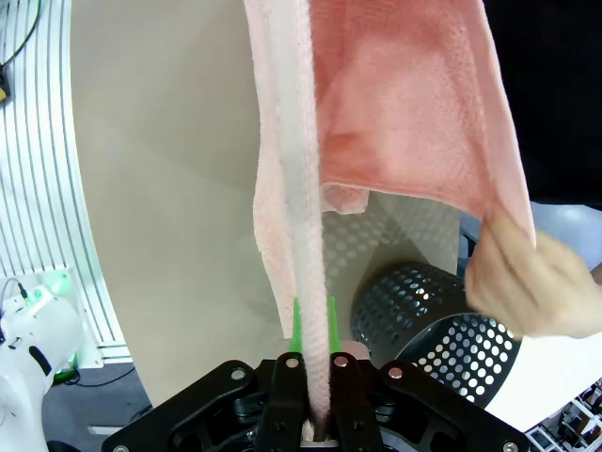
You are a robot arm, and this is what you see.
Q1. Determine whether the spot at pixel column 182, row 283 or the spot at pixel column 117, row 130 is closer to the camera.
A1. The spot at pixel column 117, row 130 is in front.

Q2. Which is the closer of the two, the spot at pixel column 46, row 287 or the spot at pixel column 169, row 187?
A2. That's the spot at pixel column 169, row 187.

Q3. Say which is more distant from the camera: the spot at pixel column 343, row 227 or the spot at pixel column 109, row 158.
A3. Looks like the spot at pixel column 343, row 227.

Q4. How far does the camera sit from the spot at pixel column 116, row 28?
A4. 0.365 m from the camera.

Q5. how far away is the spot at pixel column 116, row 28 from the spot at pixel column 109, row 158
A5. Looks like 0.189 m.

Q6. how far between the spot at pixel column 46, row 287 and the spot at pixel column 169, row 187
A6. The distance is about 0.398 m.

